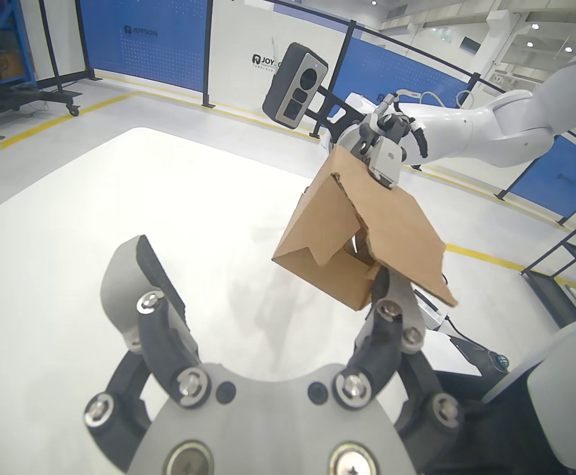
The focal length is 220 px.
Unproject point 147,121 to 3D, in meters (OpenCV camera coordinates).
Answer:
(-1.218, -1.145, 1.991)

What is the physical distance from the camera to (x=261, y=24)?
2044mm

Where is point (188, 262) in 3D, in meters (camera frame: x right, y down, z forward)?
(-0.121, 0.029, 0.300)

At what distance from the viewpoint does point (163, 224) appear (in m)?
0.334

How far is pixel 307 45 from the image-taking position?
6.973 feet

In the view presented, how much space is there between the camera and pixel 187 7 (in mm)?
1989

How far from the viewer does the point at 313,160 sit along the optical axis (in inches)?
88.16

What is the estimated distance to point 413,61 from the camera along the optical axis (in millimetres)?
2106

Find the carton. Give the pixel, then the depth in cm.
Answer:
(390, 225), 11.5 cm

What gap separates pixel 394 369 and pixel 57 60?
11.956 feet

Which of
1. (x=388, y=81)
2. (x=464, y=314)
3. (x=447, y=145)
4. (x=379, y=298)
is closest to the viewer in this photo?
(x=379, y=298)

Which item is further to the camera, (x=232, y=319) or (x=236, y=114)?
(x=236, y=114)

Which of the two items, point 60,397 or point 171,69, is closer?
point 60,397

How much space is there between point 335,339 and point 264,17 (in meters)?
2.926

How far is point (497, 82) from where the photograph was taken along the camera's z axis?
9.933ft

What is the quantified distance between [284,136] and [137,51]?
195.5 centimetres

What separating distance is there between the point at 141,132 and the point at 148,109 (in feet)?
7.409

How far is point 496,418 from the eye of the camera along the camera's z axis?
0.455m
